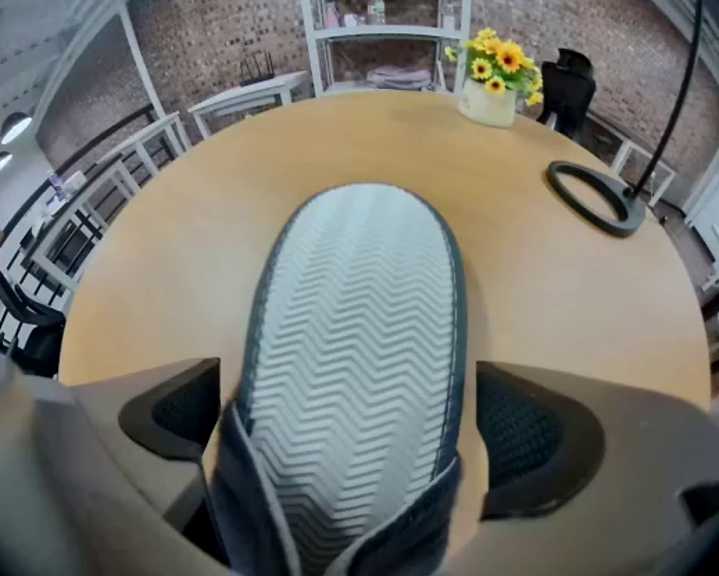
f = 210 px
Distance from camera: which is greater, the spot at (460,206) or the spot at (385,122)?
The spot at (385,122)

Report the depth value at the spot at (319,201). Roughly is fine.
Around 12 centimeters

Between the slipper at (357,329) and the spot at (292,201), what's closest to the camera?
The slipper at (357,329)

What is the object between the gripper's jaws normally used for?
Wearing on a foot

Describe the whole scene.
A slipper with a pale zigzag-textured surface and dark edging lies on a rounded wooden tabletop between two gripper jaws. A pot of yellow flowers and a black ring-shaped base with a pole stand towards the far side of the table. Behind it are a shelving unit, white tables and a brick wall.

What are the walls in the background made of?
Brick

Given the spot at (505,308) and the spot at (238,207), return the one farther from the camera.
The spot at (238,207)

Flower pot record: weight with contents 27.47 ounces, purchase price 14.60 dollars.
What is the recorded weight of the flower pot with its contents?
27.47 ounces

